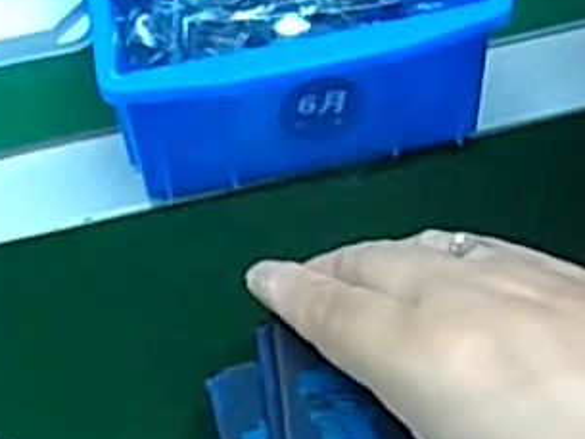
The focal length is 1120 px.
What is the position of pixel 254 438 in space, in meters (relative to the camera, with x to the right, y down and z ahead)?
(-0.011, 0.059, 0.306)

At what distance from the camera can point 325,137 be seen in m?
0.385

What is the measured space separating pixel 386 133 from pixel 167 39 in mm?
91

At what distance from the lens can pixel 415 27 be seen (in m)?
0.360

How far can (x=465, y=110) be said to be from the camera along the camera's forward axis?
391 mm

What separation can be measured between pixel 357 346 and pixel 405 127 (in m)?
0.140

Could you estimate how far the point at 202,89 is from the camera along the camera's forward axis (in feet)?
1.166

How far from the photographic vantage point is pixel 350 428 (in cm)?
29.1

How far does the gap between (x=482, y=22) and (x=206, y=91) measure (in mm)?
91

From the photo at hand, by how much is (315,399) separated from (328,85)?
0.116m

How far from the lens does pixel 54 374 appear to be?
1.287ft

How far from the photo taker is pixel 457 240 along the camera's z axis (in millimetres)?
294

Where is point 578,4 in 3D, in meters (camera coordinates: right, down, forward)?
(0.114, -0.086, 0.455)

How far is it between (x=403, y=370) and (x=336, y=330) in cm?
2.5

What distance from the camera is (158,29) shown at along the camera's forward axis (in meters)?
0.417

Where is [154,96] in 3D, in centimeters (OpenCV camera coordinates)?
(-4.4, -3.9, 35.1)

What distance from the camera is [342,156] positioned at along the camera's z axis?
39.3cm

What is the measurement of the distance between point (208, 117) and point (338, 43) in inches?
1.92
